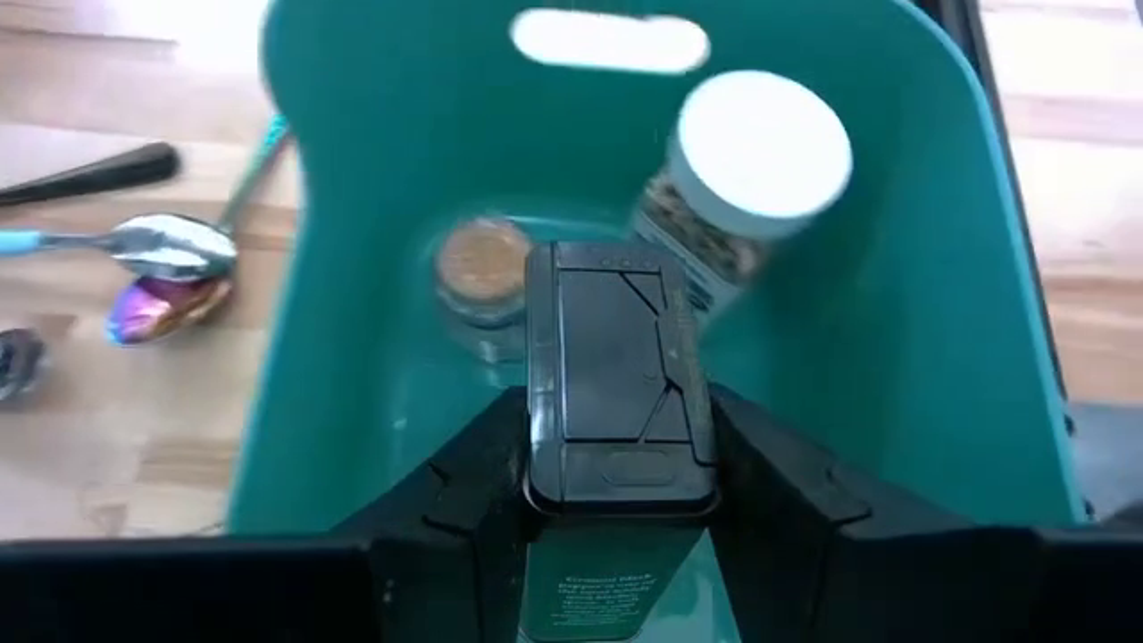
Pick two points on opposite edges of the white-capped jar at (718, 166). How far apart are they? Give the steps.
Real size ≈ 4.0 cm
Endpoints: (678, 125), (787, 236)
Size in pixels = √((787 - 678)² + (236 - 125)²) = 156 px
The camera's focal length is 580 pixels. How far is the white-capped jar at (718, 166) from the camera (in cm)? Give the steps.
Distance from the camera = focal length · real size / size in pixels = 580 · 4.0 / 156 = 14.9 cm
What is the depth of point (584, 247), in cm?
10.5
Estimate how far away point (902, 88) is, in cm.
15.7
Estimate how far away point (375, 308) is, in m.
0.22
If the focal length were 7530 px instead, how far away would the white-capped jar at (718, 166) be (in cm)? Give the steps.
Distance from the camera = focal length · real size / size in pixels = 7530 · 4.0 / 156 = 193.1 cm
